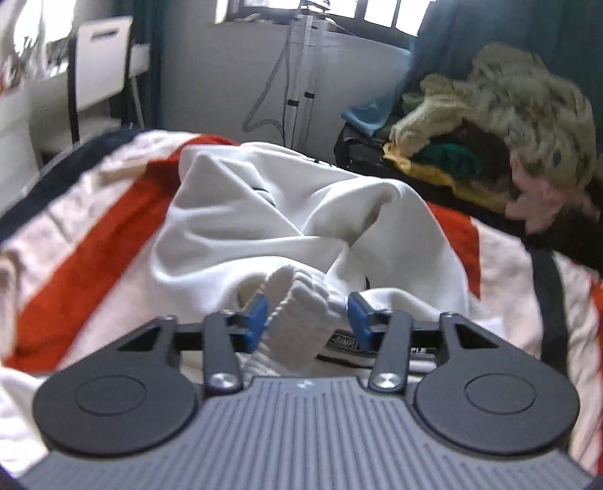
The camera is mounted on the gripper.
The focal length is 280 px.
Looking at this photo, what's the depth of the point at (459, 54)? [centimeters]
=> 98.5 centimeters
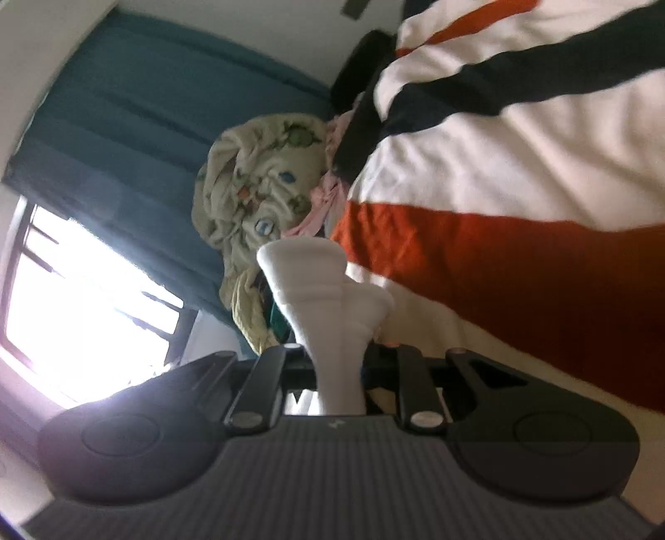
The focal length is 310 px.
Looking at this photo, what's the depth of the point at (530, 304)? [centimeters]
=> 16.8 centimeters
